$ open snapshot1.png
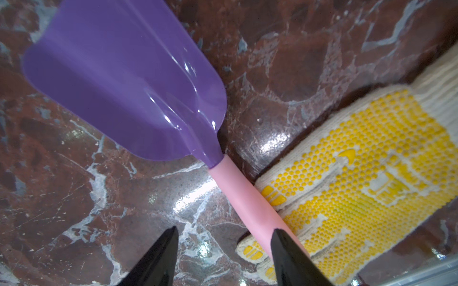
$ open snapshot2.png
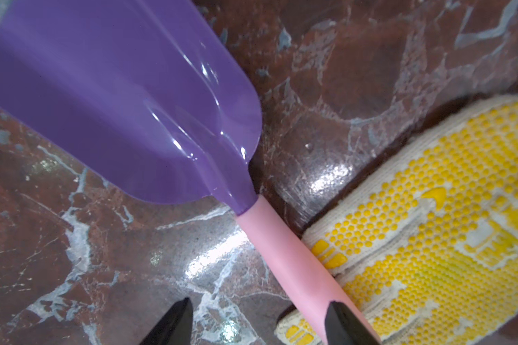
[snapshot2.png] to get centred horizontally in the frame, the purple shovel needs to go right.
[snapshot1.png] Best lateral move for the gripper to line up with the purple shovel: left.
